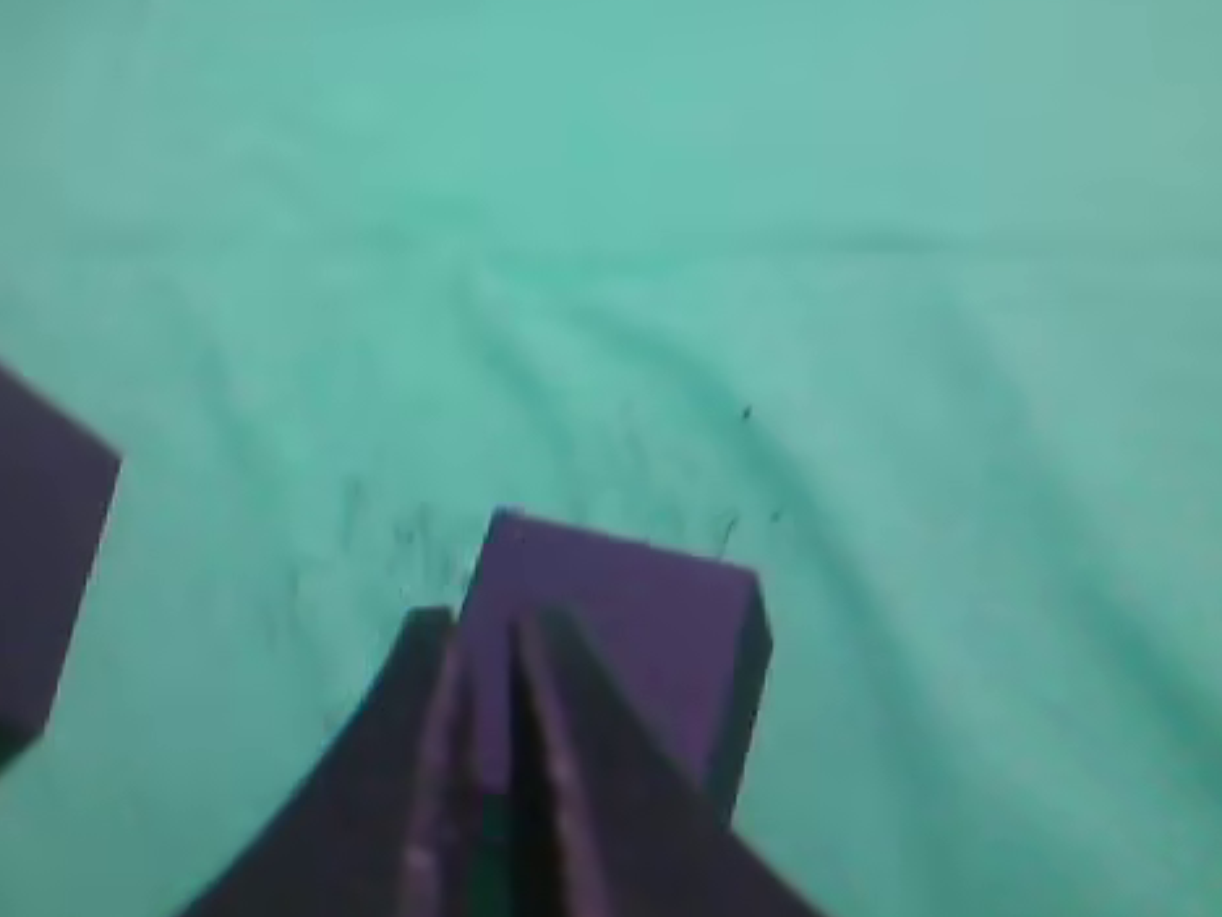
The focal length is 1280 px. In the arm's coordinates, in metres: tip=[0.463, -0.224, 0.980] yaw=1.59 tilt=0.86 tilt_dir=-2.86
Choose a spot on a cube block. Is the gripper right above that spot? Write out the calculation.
Cube block: pixel (625, 612)
Where the gripper would land: (665, 722)
Gap right in the picture: about -0.007 m
Gap up in the picture: about 0.020 m
Picture right, in the arm's axes = (cos(yaw), sin(yaw)) = (cos(1.59), sin(1.59)) = (-0.019, 1.000)
Picture up, in the arm's axes = (-sin(yaw), cos(yaw)) = (-1.000, -0.019)
Move = gap right * picture right + gap up * picture up = -0.007 * (-0.019, 1.000) + 0.020 * (-1.000, -0.019) = (-0.020, -0.007) m
New position = tip + move = (0.463, -0.224) + (-0.020, -0.007) = (0.443, -0.231) m
Length of the move = sqrt((-0.020)^2 + (-0.007)^2) = 0.021 m
Lined up (within 0.02 m)? 0.021 >= 0.02, so no
